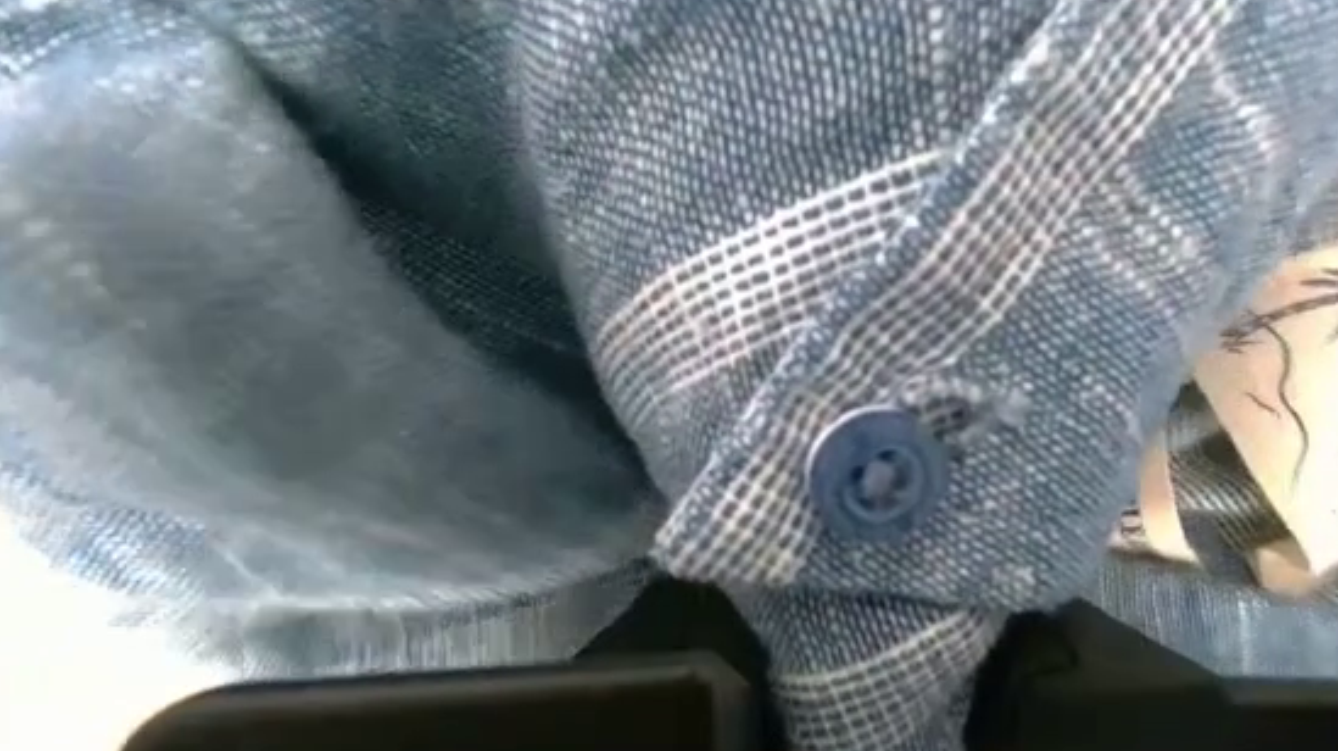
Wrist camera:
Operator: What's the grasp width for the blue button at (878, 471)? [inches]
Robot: It measures about 0.5 in.
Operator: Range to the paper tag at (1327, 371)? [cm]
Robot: Roughly 10.7 cm.
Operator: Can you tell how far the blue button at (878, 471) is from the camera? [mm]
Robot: Around 64 mm.
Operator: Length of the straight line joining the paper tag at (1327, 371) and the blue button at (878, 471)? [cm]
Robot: approx 8.1 cm
